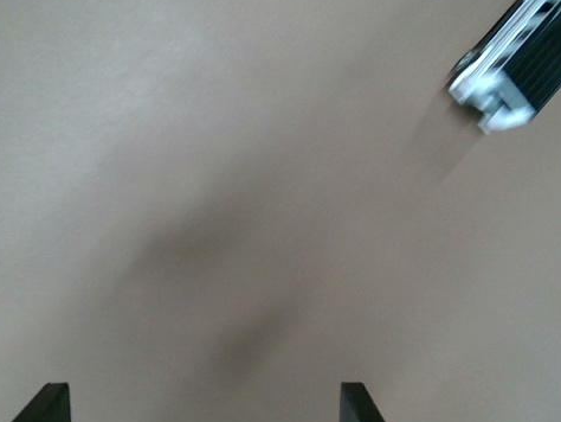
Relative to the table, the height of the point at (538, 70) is 2 cm.
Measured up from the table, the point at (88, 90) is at 0 cm.
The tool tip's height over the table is 17 cm.
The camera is 32 cm above the table.
